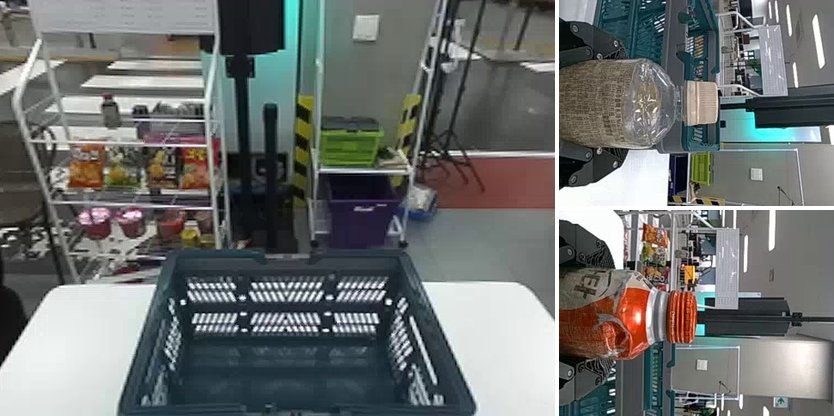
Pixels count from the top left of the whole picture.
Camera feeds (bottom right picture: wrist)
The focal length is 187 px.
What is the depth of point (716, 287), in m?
1.585
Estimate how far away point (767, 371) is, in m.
2.243
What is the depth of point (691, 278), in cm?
804.7
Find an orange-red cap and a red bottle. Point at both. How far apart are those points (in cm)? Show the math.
Orange-red cap: pixel (681, 316), depth ~ 12.7 cm
Red bottle: pixel (626, 310), depth ~ 11.2 cm
Offset across the image ~ 3.3 cm
Depth offset = 12.7 - 11.2 = 1.5 cm
Straight-line distance = sqrt(offset across the image**2 + depth offset**2) = sqrt(3.3**2 + 1.5**2) = 3.6 cm
